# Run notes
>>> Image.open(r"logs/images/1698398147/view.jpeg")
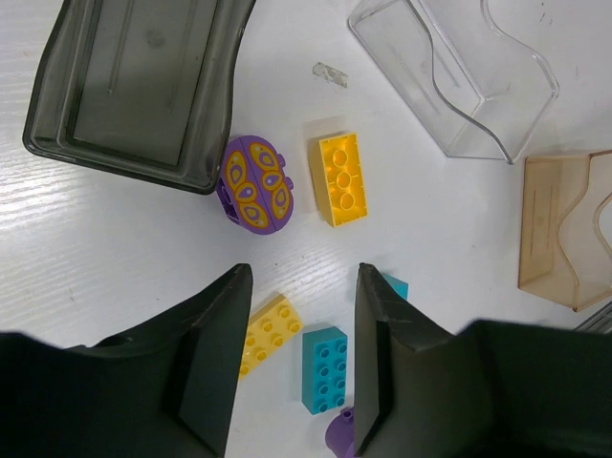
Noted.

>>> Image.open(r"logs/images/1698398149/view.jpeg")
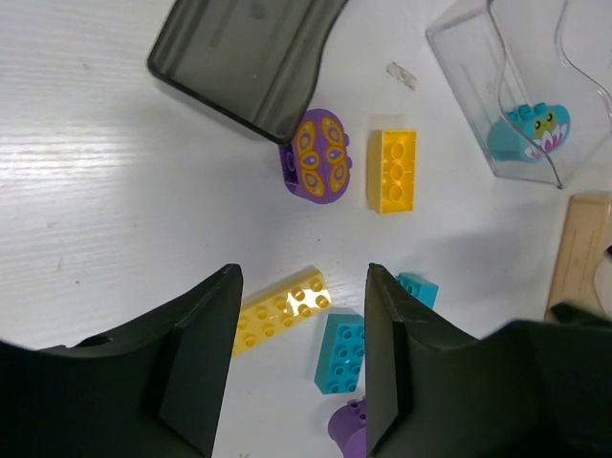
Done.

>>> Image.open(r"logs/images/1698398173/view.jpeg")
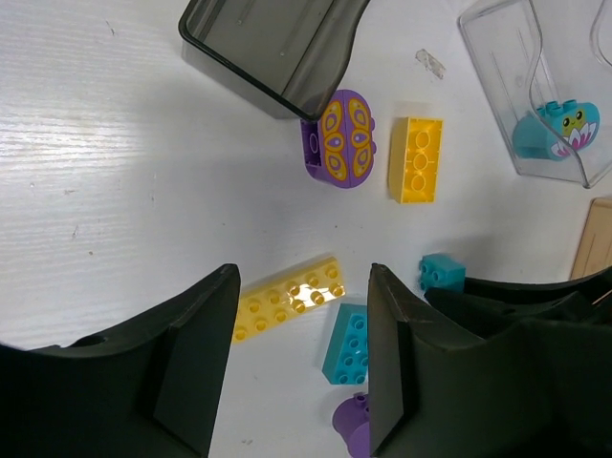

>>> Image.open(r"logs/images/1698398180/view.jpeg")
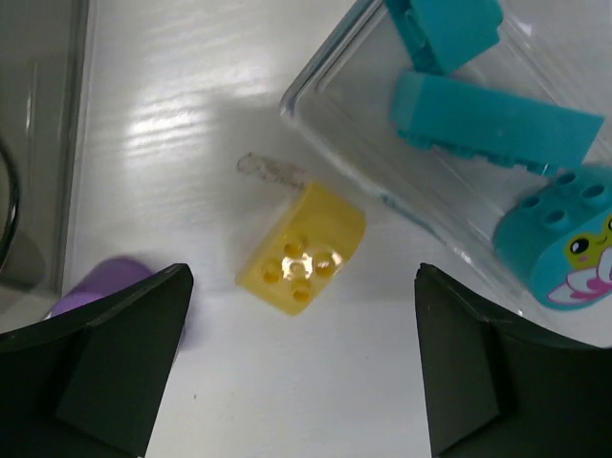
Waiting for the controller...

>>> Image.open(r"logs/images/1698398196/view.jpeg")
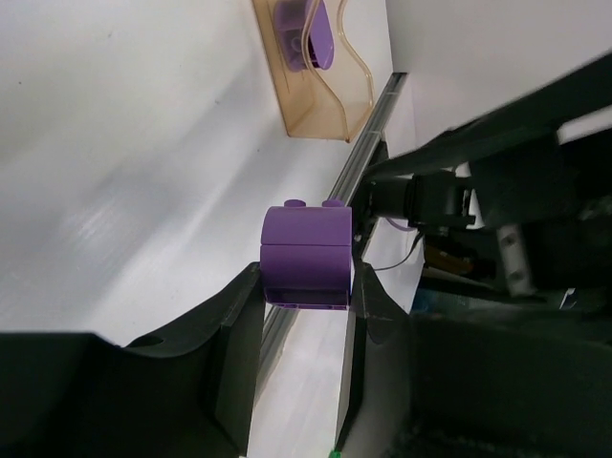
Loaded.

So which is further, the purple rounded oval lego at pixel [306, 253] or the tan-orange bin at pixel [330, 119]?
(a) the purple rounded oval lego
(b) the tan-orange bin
(b)
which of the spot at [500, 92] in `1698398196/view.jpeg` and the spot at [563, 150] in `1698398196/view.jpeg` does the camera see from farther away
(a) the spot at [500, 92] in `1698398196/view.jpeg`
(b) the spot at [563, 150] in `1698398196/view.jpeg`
(a)
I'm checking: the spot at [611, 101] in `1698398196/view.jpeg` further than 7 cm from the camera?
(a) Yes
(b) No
(a)
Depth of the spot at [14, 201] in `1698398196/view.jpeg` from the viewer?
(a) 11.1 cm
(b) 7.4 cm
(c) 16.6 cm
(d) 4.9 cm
(c)
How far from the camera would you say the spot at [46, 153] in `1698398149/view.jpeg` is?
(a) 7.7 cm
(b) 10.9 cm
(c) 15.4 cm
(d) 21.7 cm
(d)
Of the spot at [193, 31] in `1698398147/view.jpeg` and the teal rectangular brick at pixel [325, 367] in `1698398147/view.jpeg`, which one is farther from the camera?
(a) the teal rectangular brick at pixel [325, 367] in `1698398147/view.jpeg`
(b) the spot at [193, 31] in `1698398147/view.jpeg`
(a)
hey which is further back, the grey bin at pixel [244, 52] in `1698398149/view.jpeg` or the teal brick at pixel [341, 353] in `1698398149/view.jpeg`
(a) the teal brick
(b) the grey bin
(a)
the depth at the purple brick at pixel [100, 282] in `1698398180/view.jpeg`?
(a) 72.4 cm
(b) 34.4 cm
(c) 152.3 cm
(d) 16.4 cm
(d)
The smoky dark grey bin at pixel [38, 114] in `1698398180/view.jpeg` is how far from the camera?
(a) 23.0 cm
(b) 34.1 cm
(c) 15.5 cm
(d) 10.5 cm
(c)
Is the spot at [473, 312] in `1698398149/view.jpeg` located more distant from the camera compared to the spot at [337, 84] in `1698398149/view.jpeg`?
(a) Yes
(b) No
(a)
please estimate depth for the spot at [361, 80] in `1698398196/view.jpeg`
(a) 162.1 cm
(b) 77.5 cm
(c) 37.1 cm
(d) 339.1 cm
(c)
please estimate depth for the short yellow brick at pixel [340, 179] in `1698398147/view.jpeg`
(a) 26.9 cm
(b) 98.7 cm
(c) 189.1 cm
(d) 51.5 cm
(a)
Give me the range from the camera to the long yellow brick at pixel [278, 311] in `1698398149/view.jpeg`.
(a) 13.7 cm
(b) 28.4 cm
(b)
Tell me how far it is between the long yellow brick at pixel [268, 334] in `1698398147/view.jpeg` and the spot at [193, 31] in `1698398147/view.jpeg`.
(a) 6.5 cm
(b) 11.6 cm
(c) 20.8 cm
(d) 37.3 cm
(c)
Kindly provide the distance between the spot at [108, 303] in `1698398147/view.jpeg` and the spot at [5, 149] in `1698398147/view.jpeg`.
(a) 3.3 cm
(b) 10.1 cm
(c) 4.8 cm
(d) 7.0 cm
(b)
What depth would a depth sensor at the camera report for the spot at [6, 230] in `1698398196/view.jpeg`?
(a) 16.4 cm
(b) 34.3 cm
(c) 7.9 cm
(a)
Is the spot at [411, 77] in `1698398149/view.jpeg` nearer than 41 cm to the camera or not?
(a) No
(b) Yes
(b)
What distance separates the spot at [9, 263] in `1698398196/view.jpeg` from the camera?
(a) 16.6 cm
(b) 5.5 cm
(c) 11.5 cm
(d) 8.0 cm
(a)
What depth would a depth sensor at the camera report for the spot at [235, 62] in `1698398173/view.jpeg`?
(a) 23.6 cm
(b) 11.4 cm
(a)
